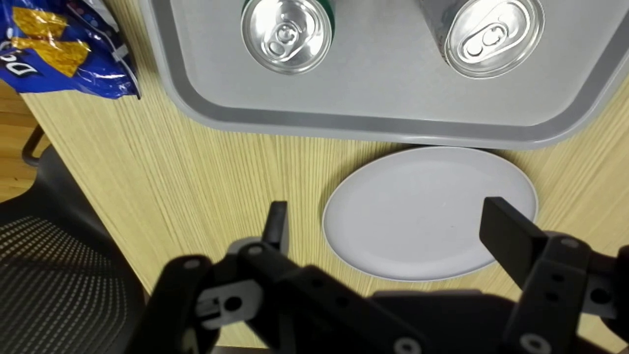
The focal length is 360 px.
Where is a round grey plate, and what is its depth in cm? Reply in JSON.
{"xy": [403, 210], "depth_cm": 46.5}
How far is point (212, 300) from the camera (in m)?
0.102
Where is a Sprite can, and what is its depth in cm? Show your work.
Location: (287, 26)
Edges: (243, 37), (332, 37)
Size in the image = 332 - 243 = 89 px
Physical size ≈ 5.4 cm
Depth = focal length * physical size / size in the image = 360 * 5.4 / 89 = 21.8 cm
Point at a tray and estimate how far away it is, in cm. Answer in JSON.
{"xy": [383, 94], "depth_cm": 35.4}
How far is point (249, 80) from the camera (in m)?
0.352
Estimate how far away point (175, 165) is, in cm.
43.8
